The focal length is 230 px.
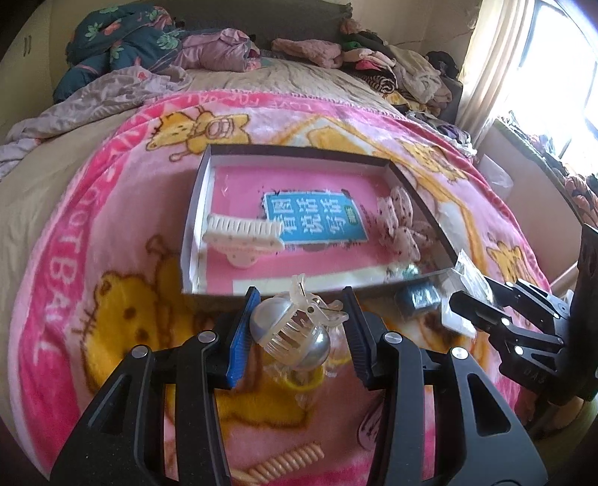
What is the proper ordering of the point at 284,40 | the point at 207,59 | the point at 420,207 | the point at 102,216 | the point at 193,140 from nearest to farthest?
the point at 102,216 < the point at 420,207 < the point at 193,140 < the point at 207,59 < the point at 284,40

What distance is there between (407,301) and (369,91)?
109.6 cm

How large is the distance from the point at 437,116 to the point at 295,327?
2010 mm

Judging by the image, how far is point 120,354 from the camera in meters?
0.135

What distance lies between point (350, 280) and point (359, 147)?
0.329 m

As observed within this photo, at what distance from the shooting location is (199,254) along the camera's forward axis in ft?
0.714

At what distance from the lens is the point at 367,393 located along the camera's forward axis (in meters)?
0.168

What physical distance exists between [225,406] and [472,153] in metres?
1.634

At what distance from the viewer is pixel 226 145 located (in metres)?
0.293

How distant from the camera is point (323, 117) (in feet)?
1.731

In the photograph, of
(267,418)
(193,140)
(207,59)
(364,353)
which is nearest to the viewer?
(364,353)

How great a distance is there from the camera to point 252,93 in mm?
524

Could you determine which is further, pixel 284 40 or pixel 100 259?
pixel 284 40

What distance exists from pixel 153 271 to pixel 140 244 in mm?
40

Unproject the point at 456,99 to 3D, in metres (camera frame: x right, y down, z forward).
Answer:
(1.262, -1.136, 1.251)

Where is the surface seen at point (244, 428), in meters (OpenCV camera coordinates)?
(-0.042, 0.144, 0.134)

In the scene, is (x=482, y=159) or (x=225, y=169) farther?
(x=482, y=159)

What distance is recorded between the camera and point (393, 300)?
0.230 metres

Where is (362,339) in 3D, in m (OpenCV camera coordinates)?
(0.024, 0.036, 0.080)

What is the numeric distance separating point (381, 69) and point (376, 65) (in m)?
0.038

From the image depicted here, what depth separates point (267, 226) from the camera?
210 millimetres

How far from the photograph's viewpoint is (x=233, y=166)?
1.037 feet

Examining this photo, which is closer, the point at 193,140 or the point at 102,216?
the point at 102,216
